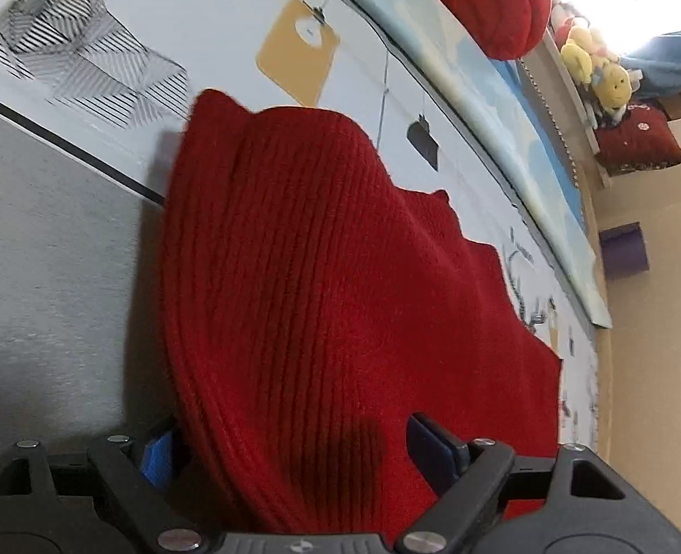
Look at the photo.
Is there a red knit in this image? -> Yes.
